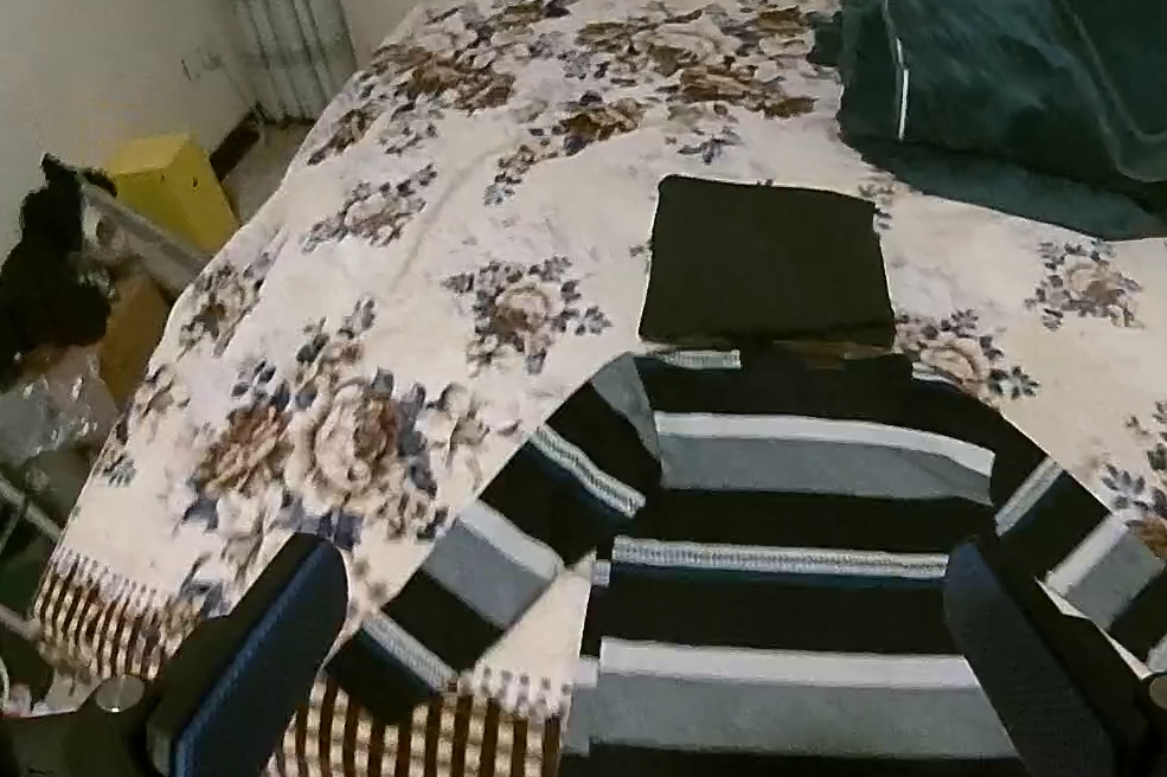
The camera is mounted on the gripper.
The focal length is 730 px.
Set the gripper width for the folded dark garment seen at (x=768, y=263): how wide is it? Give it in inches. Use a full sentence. The span of the folded dark garment seen at (x=768, y=263) from edge to edge is 11.7 in.
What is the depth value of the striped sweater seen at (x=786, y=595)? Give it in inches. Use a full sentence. The striped sweater seen at (x=786, y=595) lies at roughly 26.7 in from the camera.
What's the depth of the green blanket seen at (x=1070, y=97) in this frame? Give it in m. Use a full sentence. The camera is separated from the green blanket seen at (x=1070, y=97) by 0.969 m.
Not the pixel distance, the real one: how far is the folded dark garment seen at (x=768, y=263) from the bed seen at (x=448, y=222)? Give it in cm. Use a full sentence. A straight line from the folded dark garment seen at (x=768, y=263) to the bed seen at (x=448, y=222) would be 49.5 cm long.
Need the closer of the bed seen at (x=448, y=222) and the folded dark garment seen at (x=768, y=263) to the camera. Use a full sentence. Measured from the camera, the closer of the bed seen at (x=448, y=222) and the folded dark garment seen at (x=768, y=263) is the folded dark garment.
